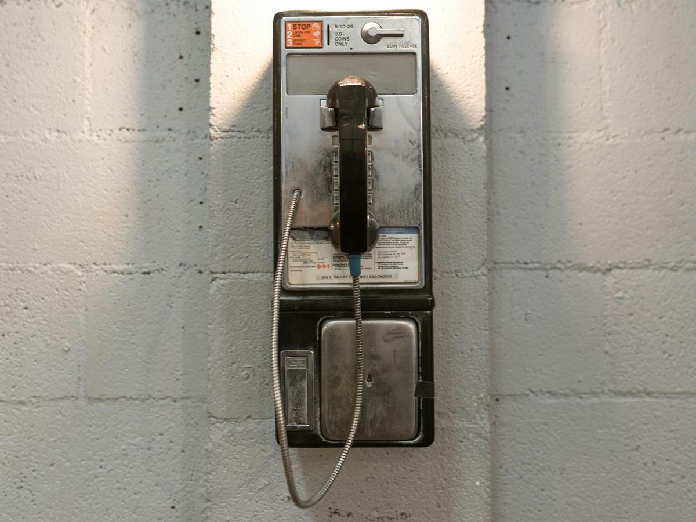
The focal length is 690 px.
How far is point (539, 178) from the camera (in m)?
0.993
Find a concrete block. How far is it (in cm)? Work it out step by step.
Position in the image: (240, 348)
Opposite edges: (240, 417), (241, 274)
Size in pixels = √((241 - 240)² + (417 - 274)²) = 143 px
Actual size ≈ 19.7 cm
Depth = focal length · actual size / size in pixels = 690 · 19.7 / 143 = 95.1 cm
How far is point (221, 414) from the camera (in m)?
0.936
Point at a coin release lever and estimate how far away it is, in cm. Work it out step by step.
Position in the image: (378, 32)
Opposite edges: (359, 32), (403, 33)
Size in pixels = √((403 - 359)² + (33 - 32)²) = 44 px
Actual size ≈ 5.4 cm
Depth = focal length · actual size / size in pixels = 690 · 5.4 / 44 = 84.7 cm
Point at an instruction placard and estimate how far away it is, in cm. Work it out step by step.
Position in the image: (335, 264)
Opposite edges: (286, 261), (419, 257)
Size in pixels = √((419 - 286)² + (261 - 257)²) = 133 px
Actual size ≈ 16.3 cm
Depth = focal length · actual size / size in pixels = 690 · 16.3 / 133 = 84.6 cm
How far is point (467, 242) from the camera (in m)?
0.942
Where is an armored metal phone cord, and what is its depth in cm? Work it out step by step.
Position in the image: (276, 369)
Opposite edges: (296, 188), (315, 503)
Size in pixels = √((315 - 296)² + (503 - 188)²) = 316 px
Actual size ≈ 37.0 cm
Depth = focal length · actual size / size in pixels = 690 · 37.0 / 316 = 80.8 cm
